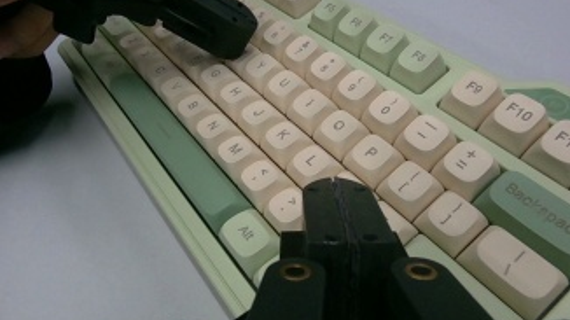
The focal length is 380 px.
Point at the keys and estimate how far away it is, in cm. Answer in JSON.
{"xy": [350, 90], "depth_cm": 16.2}
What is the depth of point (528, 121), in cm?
13.3
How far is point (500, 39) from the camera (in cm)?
21.1
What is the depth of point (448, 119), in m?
0.15
